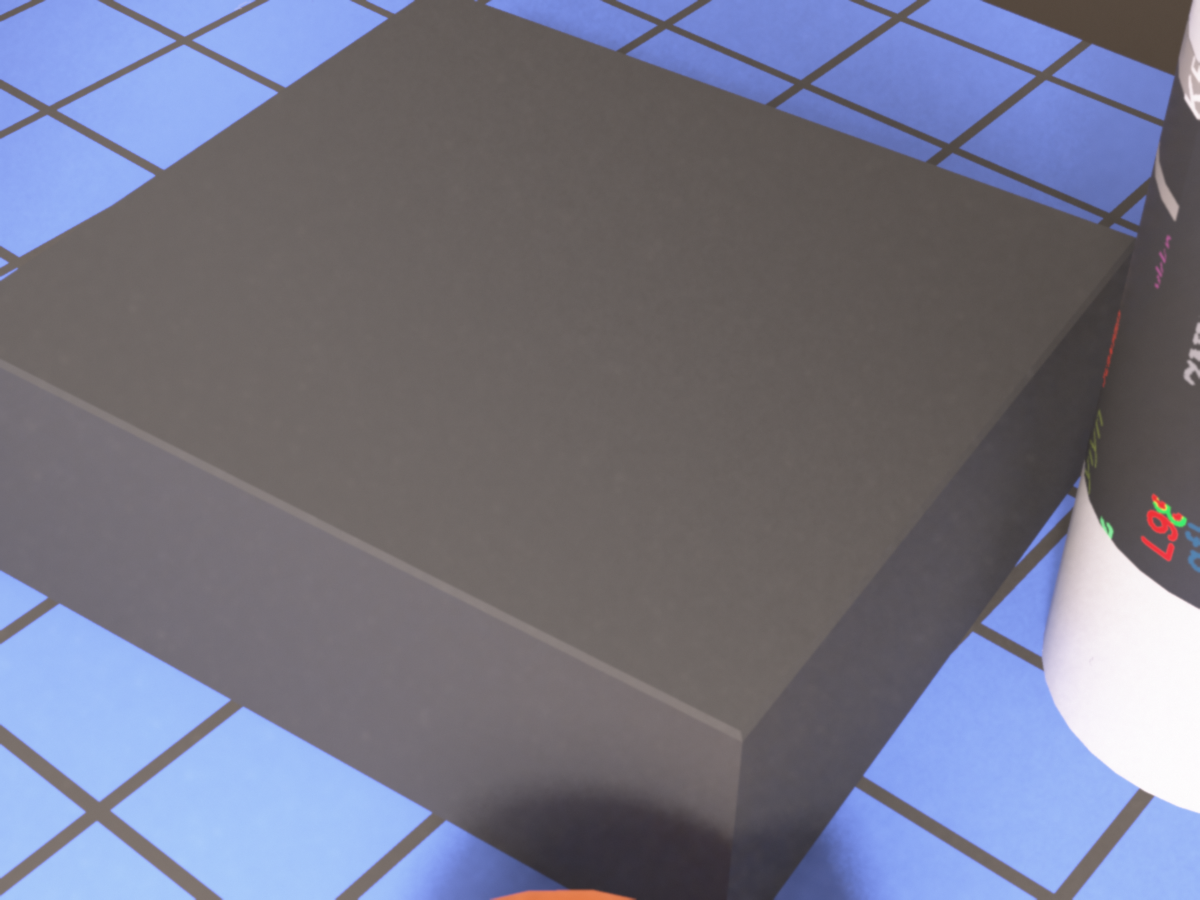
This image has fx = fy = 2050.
i need the depth for pixel [946, 673]
Tell me briefly. Answer: 33.2 cm from the camera.
Which is closest to the camera between pixel [298, 766] and pixel [178, 122]? Tell me briefly. Answer: Pixel [298, 766], it seems.
Compute the depth of pixel [675, 697] in camera coordinates. Tell me briefly. Answer: Depth: 25.8 cm.
does the camera sit more than 20 cm from pixel [16, 443] Answer: yes
Between pixel [946, 673] and pixel [178, 122], what's the distance? Tell me briefly. Answer: My estimate is 21.7 cm.
does pixel [864, 759] exceed 10 cm in distance from the camera Answer: yes
